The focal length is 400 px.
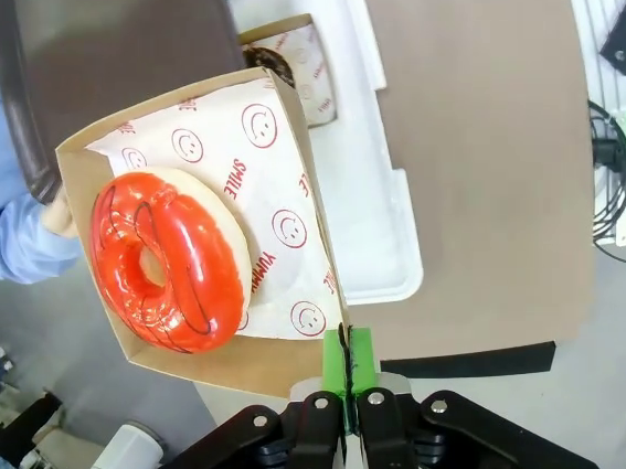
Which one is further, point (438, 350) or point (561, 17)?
point (438, 350)

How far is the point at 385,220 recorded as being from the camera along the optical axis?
1.634 ft

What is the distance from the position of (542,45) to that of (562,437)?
1.842 meters

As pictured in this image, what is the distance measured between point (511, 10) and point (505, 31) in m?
0.031

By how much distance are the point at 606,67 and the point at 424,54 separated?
1.227 ft

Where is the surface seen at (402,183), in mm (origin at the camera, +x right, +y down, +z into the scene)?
(109, -62, 479)

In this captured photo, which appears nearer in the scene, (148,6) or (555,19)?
(148,6)

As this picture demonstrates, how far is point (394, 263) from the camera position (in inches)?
20.33

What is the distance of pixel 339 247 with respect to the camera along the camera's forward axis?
515 mm

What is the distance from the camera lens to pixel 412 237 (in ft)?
1.619

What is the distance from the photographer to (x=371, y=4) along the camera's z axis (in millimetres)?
420

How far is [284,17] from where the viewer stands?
423 millimetres

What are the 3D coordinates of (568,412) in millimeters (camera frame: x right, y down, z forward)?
(1131, 777, 1395)

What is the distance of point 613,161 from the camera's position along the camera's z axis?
1.673 feet

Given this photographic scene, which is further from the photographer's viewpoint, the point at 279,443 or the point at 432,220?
the point at 432,220

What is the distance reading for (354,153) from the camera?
1.550 feet

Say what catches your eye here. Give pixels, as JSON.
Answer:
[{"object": "red-glazed donut", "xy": [170, 259]}, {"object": "brown cardboard tray", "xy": [293, 178]}]

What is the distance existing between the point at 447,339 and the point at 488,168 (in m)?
0.265
